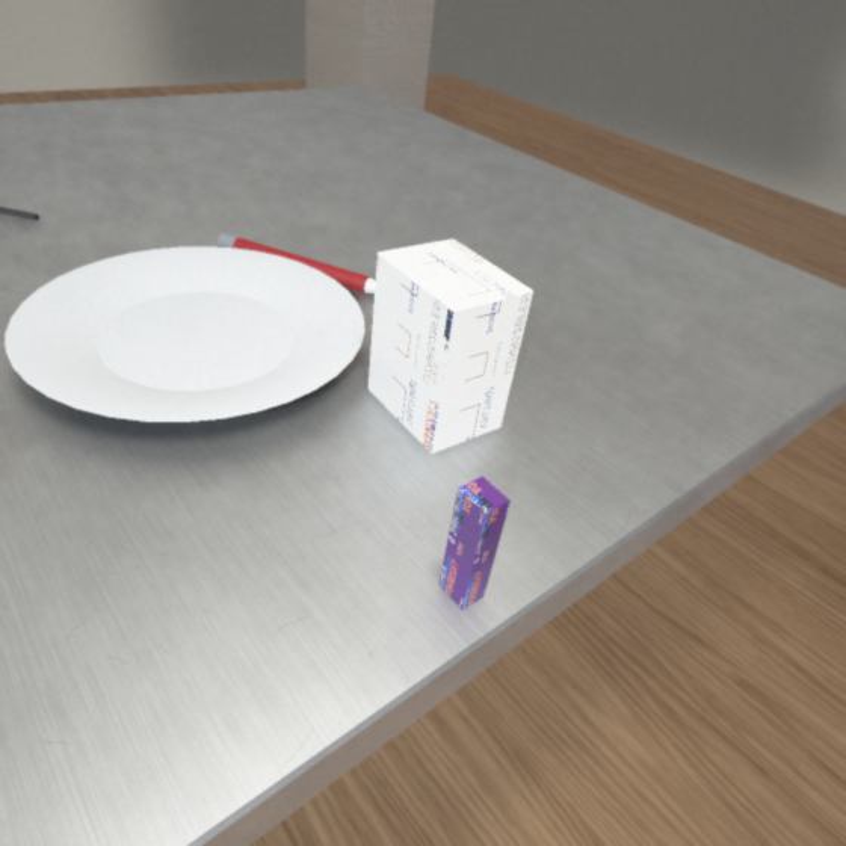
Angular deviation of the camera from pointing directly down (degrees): 52 degrees
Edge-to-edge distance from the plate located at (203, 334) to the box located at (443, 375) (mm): 12 millimeters
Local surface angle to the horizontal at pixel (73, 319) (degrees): 18 degrees
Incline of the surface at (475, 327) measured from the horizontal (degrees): 90 degrees
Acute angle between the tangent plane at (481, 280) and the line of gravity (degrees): 90 degrees
